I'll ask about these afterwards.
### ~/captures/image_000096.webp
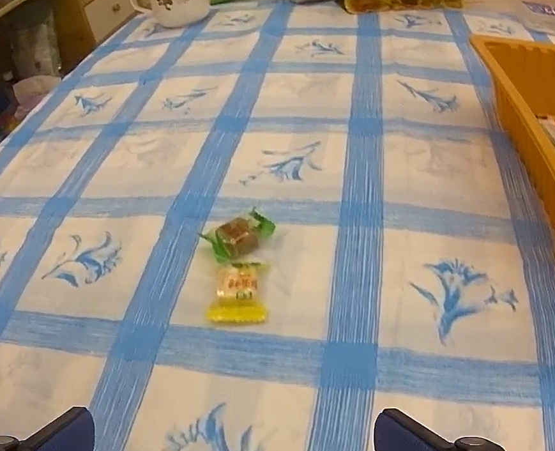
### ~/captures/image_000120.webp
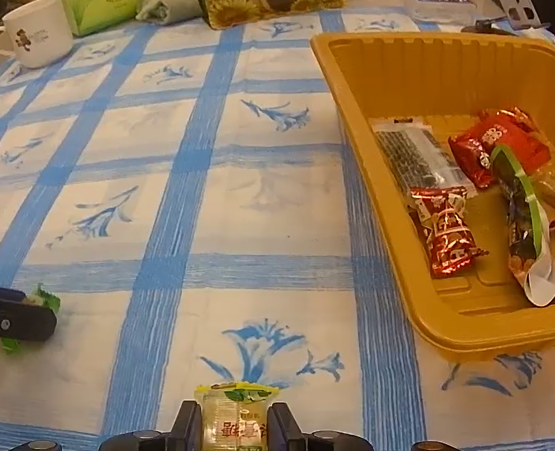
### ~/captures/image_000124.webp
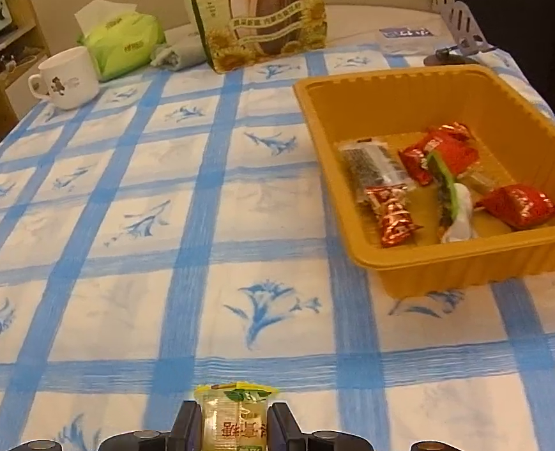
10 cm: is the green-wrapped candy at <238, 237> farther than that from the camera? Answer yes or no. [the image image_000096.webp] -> yes
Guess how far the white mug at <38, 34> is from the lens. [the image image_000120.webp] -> The z-distance from the camera to the white mug at <38, 34> is 53.5 cm.
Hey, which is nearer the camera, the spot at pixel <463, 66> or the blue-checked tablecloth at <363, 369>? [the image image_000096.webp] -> For the spot at pixel <463, 66> versus the blue-checked tablecloth at <363, 369>, closer to the camera is the blue-checked tablecloth at <363, 369>.
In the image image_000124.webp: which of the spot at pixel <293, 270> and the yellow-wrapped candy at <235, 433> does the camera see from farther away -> Comparing how far the spot at pixel <293, 270> and the yellow-wrapped candy at <235, 433> are from the camera, the farther is the spot at pixel <293, 270>.
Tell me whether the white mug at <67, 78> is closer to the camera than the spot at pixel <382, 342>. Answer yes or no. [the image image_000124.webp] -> no
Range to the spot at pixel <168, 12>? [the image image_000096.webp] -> In camera coordinates, the spot at pixel <168, 12> has a depth of 61.6 cm.
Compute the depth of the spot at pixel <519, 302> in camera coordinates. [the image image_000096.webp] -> The distance from the camera to the spot at pixel <519, 302> comes out to 25.6 cm.
